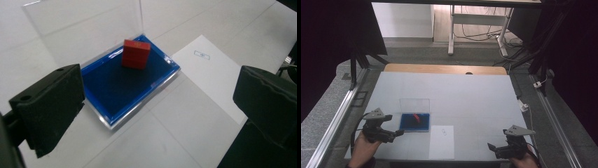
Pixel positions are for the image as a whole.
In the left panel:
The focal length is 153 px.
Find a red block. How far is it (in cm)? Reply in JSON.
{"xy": [136, 53], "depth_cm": 19.4}
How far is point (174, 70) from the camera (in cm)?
22.8
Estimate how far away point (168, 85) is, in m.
0.231
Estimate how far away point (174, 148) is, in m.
0.187
